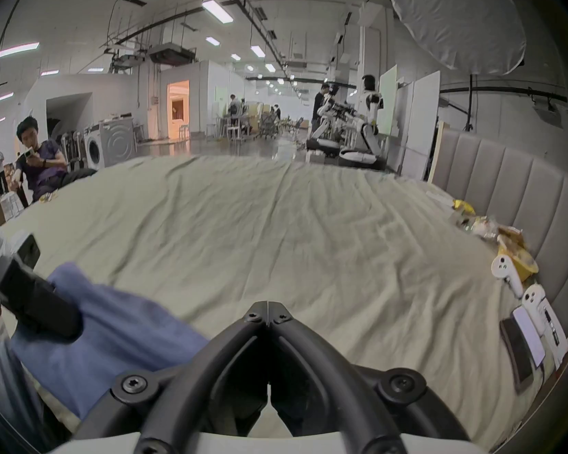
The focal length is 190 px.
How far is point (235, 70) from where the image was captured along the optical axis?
555.1cm

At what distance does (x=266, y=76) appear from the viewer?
5596mm

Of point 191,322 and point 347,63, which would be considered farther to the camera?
point 347,63

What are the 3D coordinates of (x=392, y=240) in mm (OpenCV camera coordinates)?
(243, 30, 393)

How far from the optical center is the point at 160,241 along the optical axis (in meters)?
0.31

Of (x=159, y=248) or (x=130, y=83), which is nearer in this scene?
(x=159, y=248)

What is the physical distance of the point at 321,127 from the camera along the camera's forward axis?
11.727 ft

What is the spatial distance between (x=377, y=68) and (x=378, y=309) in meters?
6.37

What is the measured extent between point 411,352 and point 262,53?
8.08 metres

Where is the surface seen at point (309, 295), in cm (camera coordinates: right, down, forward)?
(3.6, 9.4, 25.5)

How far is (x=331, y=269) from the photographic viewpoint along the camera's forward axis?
0.30 metres

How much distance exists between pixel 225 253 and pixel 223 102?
7588mm

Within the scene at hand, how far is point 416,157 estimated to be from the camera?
2376 mm

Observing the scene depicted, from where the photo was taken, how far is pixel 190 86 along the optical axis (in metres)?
5.12

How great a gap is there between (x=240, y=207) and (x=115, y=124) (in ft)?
8.54

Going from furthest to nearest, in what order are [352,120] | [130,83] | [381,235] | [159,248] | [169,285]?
[130,83], [352,120], [381,235], [159,248], [169,285]

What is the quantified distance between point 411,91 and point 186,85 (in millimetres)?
6922

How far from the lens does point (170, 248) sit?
30.0 cm

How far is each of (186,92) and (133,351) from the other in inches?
311.48

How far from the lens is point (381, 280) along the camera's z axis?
0.947ft

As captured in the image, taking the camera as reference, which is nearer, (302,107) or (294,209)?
(294,209)

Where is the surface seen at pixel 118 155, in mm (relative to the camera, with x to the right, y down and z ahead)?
(-2133, -927, 1797)

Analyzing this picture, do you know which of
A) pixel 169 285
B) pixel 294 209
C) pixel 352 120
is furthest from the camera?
pixel 352 120
